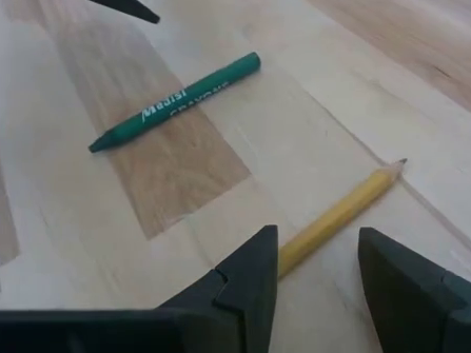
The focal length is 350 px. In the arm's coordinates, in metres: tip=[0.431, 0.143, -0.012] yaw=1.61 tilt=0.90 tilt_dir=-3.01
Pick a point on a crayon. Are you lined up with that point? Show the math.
Crayon: pixel (176, 100)
Spot straight below the gripper: (320, 247)
Offset right in the picture ≈ -0.062 m
Offset up in the picture ≈ 0.072 m
Picture right, in the arm's axes = (cos(yaw), sin(yaw)) = (cos(1.61), sin(1.61)) = (-0.039, 0.999)
Picture up, in the arm's axes = (-sin(yaw), cos(yaw)) = (-0.999, -0.039)
Move = offset right · picture right + offset up · picture up = -0.062 · (-0.039, 0.999) + 0.072 · (-0.999, -0.039) = (-0.070, -0.065) m
Goal = tip + move = (0.431, 0.143) + (-0.070, -0.065) = (0.361, 0.078) m
Distance to move = √((-0.070)² + (-0.065)²) = 0.096 m
Lined up (within 0.02 m)? 0.096 ≥ 0.02, so no
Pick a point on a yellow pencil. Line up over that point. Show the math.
Yellow pencil: pixel (340, 213)
Spot straight below the gripper: (320, 247)
Offset right in the picture ≈ 0.007 m
Offset up in the picture ≈ 0.012 m
Picture right, in the arm's axes = (cos(yaw), sin(yaw)) = (cos(1.61), sin(1.61)) = (-0.039, 0.999)
Picture up, in the arm's axes = (-sin(yaw), cos(yaw)) = (-0.999, -0.039)
Move = offset right · picture right + offset up · picture up = 0.007 · (-0.039, 0.999) + 0.012 · (-0.999, -0.039) = (-0.012, 0.007) m
Goal = tip + move = (0.431, 0.143) + (-0.012, 0.007) = (0.419, 0.150) m
Distance to move = √((-0.012)² + 0.007²) = 0.014 m
Lined up to begin with (within 0.02 m)? 0.014 < 0.02, so yes
